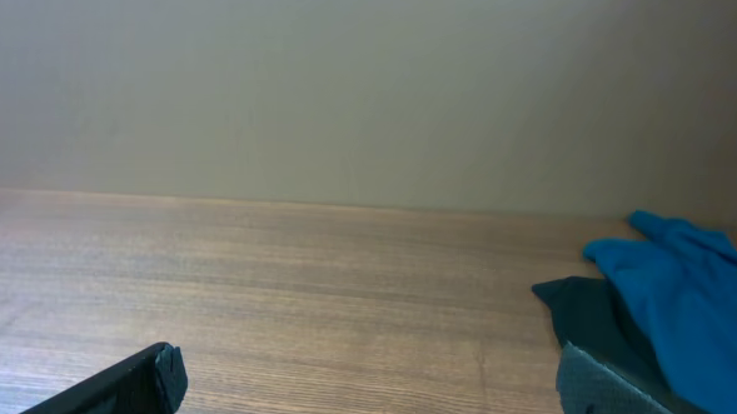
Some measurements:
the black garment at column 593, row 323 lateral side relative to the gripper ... right
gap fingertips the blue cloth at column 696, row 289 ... 44.7 cm
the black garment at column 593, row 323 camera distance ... 37.7 cm
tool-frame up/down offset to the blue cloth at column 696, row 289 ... down 16.2 cm
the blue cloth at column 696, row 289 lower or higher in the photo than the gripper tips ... higher
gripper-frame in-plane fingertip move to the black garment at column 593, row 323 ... right 20.6 cm / down 17.7 cm
